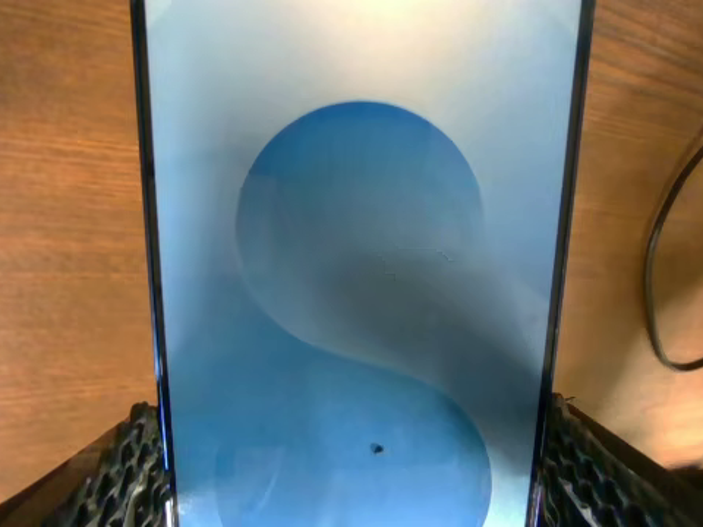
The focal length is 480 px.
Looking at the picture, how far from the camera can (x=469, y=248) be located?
87 millimetres

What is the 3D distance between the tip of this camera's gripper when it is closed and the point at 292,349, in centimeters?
2.3

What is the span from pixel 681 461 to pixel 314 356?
1.642ft

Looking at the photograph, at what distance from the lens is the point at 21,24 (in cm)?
15.9

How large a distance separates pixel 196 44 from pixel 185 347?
2.01 inches

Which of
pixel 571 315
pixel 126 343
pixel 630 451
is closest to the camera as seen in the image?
pixel 630 451

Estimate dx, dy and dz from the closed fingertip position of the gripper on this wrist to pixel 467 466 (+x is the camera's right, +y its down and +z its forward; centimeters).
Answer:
(2.3, 0.7, 0.0)

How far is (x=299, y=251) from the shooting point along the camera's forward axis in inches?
3.30

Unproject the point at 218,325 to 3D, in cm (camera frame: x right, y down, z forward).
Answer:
(-2.4, 1.1, 8.5)

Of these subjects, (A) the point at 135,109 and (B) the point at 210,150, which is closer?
(B) the point at 210,150

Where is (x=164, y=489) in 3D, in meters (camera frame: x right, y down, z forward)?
(-0.035, 0.042, 0.089)

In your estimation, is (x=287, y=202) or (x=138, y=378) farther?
(x=138, y=378)

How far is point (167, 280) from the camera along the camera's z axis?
3.27 inches

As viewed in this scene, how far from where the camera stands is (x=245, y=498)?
93 mm

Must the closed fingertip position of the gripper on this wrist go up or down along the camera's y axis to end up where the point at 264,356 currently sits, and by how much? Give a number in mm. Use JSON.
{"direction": "up", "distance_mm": 17}

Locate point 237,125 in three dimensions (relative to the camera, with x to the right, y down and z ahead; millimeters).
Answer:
(-19, -23, 79)

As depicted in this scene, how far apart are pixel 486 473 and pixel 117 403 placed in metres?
0.187

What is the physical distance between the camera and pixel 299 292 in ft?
0.279

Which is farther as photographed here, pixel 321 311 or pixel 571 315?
pixel 571 315

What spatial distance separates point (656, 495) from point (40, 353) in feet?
0.726

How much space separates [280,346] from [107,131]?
13.8cm

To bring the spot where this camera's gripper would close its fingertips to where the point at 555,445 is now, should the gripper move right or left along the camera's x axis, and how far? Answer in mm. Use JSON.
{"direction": "right", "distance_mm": 36}

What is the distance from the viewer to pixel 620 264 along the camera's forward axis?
0.304m

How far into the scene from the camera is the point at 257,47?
0.254 feet

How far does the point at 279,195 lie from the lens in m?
0.082

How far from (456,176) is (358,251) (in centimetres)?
2.2

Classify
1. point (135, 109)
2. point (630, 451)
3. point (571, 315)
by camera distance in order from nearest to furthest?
point (630, 451) < point (135, 109) < point (571, 315)
